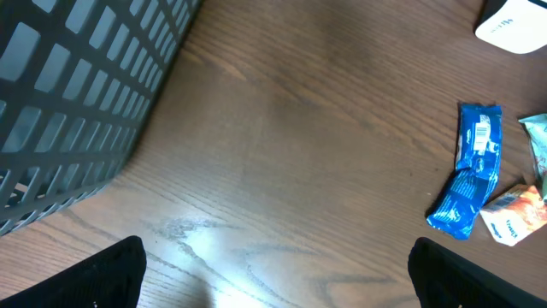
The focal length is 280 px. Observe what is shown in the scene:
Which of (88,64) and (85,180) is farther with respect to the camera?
(85,180)

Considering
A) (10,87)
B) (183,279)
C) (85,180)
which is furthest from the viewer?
(183,279)

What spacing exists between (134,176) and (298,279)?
0.25m

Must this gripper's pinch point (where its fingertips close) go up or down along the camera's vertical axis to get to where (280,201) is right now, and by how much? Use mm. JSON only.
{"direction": "down", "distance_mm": 28}

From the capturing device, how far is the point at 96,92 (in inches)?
8.10

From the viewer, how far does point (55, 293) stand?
0.06 m

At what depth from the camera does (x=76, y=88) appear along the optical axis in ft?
0.59

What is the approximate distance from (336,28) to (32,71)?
342 millimetres

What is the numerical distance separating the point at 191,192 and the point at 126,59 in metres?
0.18

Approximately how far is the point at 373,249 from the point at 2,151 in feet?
1.26

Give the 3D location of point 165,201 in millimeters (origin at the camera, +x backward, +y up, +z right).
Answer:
(-354, -60, -140)

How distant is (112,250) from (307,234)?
31.1 centimetres

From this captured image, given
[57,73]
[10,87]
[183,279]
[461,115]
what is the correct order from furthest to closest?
1. [461,115]
2. [183,279]
3. [57,73]
4. [10,87]

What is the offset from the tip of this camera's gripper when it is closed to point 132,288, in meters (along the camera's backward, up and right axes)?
(0.002, -0.012, -0.047)

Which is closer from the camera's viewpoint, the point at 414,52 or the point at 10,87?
the point at 10,87

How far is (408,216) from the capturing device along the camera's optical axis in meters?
0.38

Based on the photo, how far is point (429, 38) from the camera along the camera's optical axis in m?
0.39

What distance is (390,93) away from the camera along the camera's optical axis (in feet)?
1.26

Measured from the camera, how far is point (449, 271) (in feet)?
0.24

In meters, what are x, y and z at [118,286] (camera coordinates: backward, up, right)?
(-0.086, -0.041, -0.049)

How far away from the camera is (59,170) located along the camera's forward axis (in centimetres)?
20.2

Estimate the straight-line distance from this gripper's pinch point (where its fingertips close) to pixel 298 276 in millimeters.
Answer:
303

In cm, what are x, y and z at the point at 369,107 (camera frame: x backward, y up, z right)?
(-38.1, 6.5, 13.0)

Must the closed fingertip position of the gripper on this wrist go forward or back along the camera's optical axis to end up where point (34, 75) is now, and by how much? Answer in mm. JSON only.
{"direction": "forward", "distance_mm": 48}

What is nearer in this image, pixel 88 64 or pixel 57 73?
pixel 57 73

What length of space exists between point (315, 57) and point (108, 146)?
27.1 cm

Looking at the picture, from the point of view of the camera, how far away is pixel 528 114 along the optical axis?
0.40 meters
